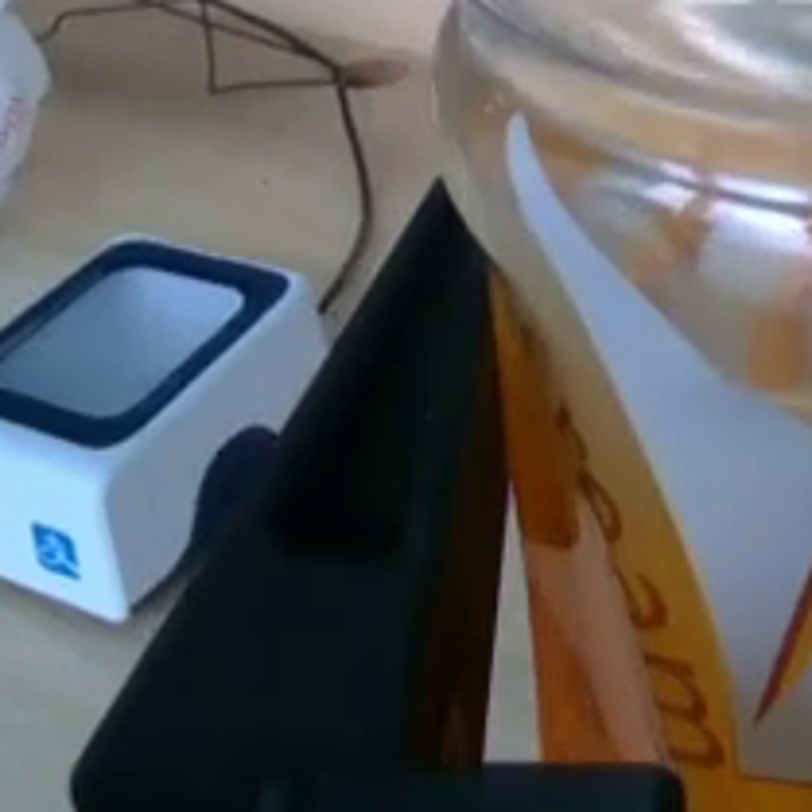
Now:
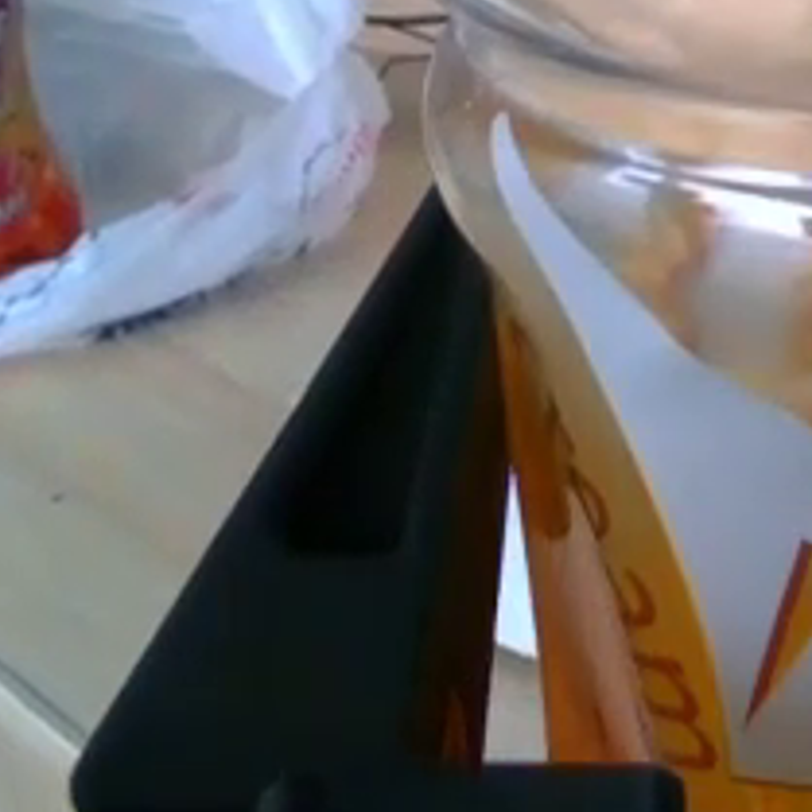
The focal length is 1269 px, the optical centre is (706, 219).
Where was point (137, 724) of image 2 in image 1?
on the gripper
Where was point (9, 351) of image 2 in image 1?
out of view
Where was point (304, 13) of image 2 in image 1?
out of view
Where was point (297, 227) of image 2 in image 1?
out of view
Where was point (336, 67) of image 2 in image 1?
out of view
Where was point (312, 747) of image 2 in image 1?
on the gripper
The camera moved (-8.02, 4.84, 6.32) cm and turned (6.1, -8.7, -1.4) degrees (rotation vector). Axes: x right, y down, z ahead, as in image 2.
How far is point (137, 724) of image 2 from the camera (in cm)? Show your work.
Same point in image 1: it moves with the camera, so can't triangulate
Estimated depth: about 6.8 cm
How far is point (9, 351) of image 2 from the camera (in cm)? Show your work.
Same point in image 1: out of view, so can't triangulate
Estimated depth: about 52.6 cm
